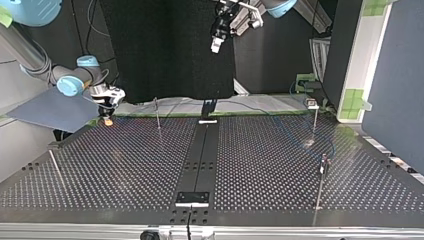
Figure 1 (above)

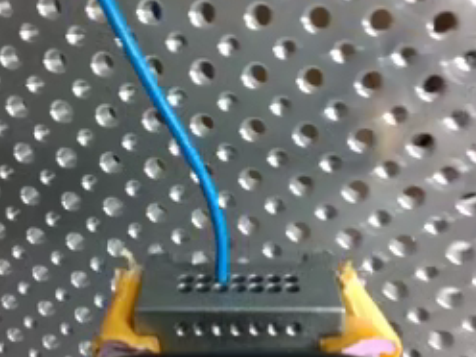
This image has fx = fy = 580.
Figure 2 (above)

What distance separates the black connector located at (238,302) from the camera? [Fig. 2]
0.114 m.
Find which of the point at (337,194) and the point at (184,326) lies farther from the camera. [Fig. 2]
That's the point at (337,194).
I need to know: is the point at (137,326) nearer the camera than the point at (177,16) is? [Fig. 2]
Yes
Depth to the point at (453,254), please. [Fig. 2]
Roughly 0.217 m from the viewpoint.
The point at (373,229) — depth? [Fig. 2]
Around 0.221 m.
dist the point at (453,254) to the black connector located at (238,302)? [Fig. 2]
0.131 m
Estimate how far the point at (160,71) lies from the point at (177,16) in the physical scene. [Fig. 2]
Roughly 0.022 m in a straight line.
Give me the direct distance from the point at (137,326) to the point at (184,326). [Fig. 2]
Estimated: 0.010 m.
